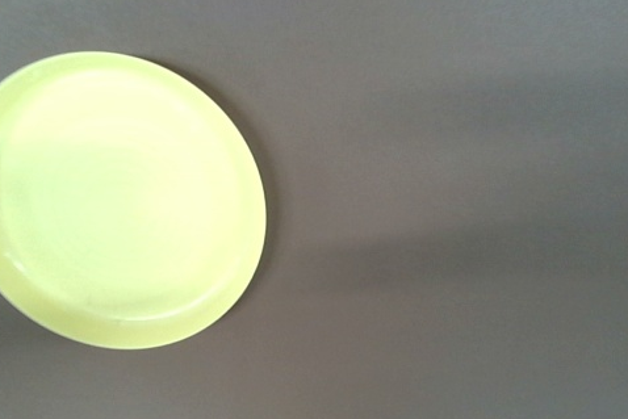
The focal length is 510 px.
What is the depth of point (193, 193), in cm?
31.3
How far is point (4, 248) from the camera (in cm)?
32.2
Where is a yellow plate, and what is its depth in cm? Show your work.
Pixel: (109, 188)
Edge pixels: (109, 53), (109, 347)
Span in pixels = 347 - 53 = 294 px
True span ~ 18.5 cm
Distance from the camera = focal length * true span / span in pixels = 510 * 18.5 / 294 = 32.1 cm
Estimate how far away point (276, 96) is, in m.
0.297
